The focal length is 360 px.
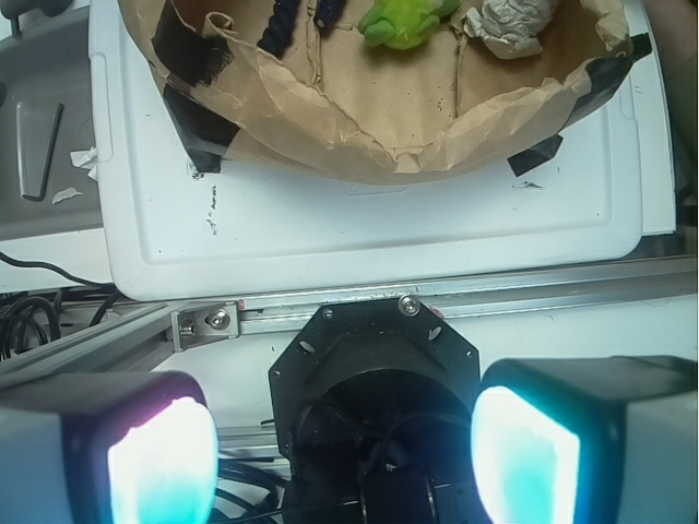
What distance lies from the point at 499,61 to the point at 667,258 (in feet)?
0.650

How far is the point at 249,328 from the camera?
266 millimetres

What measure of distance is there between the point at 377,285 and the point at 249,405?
13.3cm

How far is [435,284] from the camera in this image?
260 millimetres

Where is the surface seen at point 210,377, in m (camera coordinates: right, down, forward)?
(-0.093, 0.084, 0.271)

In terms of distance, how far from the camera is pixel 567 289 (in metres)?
0.259

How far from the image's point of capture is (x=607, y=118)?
0.833 ft

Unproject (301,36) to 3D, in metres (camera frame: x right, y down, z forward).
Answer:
(-0.022, -0.166, 0.252)

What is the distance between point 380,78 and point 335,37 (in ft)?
0.146

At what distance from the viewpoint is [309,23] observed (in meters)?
0.252

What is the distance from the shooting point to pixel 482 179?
258mm

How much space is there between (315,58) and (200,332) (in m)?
0.215

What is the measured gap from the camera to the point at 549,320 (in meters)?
0.261

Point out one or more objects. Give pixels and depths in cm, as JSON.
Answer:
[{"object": "green animal", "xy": [402, 21], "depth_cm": 24.0}, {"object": "metal rail", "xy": [458, 306], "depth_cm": 26.0}]

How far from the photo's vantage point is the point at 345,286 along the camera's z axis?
0.859 ft
